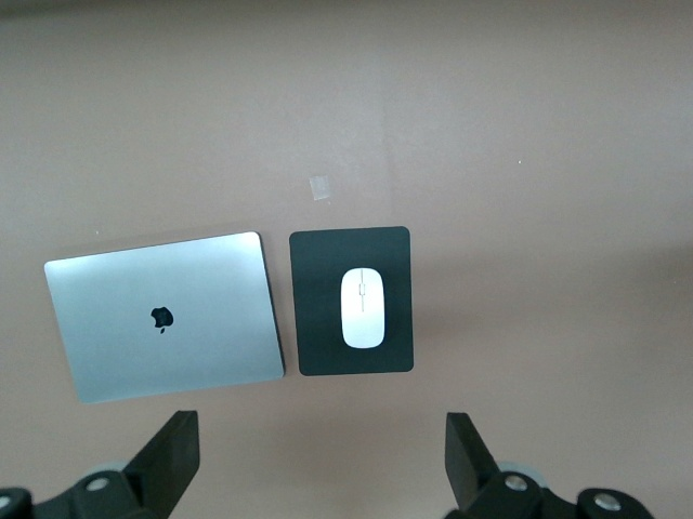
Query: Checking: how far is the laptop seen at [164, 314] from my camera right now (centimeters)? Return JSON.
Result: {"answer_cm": 58.4}
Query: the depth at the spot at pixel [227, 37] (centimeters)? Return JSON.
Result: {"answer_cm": 53.1}
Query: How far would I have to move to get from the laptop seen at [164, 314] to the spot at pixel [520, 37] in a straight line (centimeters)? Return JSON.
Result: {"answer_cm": 59.6}
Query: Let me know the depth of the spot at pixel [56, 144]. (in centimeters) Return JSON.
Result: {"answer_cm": 55.8}
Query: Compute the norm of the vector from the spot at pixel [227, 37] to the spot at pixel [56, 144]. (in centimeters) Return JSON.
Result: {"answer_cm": 27.1}
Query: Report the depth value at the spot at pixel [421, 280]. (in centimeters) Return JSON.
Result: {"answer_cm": 57.9}
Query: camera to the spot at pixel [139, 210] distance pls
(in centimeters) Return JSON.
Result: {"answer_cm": 57.0}
